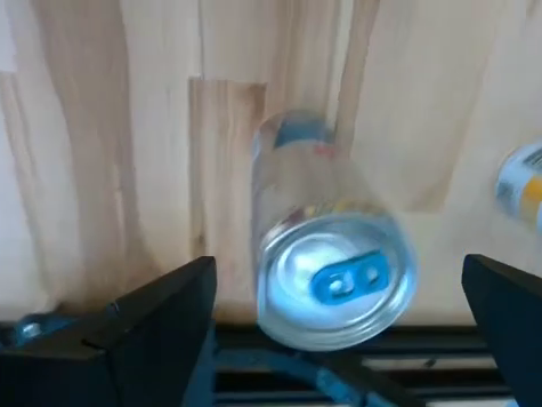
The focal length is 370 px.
Query: How close are the fingertips to the slim silver-and-blue canned beverage located at (333, 255), distance-wise? I need it in m.
Result: 0.006 metres
